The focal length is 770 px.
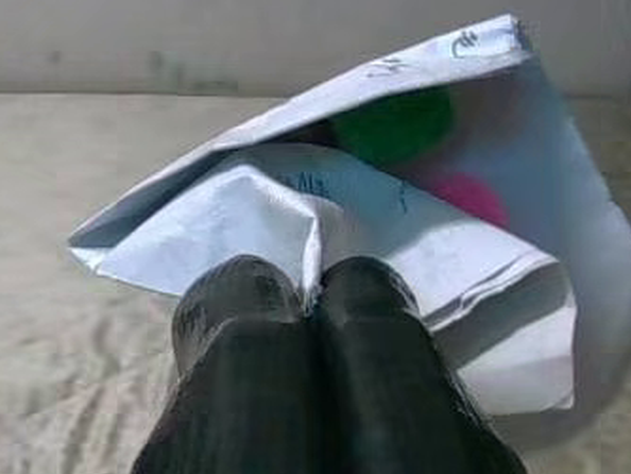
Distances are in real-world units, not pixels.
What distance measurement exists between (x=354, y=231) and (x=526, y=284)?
0.095ft

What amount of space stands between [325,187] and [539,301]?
1.53 inches

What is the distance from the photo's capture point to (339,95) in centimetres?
12.4

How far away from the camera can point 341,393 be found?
72 millimetres

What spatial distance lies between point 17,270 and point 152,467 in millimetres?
800

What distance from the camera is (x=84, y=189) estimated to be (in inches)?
38.11

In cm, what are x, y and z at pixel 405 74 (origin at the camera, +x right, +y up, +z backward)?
(1.4, 2.6, -12.3)

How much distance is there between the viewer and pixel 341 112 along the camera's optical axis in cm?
12.6

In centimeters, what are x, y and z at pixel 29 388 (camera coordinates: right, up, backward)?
(-25.0, -13.3, -64.3)

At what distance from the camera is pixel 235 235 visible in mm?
121

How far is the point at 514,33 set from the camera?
0.124m

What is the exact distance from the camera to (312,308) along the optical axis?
3.70 inches

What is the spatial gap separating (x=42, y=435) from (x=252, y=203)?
545 millimetres

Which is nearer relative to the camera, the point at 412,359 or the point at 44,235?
the point at 412,359

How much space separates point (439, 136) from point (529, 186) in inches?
0.68

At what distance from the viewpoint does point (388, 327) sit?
0.258 ft

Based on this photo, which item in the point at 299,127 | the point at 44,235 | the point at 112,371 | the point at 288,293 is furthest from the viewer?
the point at 44,235

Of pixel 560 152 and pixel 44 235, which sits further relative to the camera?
pixel 44 235

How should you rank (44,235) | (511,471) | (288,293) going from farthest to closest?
1. (44,235)
2. (288,293)
3. (511,471)

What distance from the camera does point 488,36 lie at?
4.89 inches

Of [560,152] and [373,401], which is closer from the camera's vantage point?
[373,401]

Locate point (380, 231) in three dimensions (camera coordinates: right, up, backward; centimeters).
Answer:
(1.1, 0.1, -12.9)

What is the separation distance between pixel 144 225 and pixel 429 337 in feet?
0.198
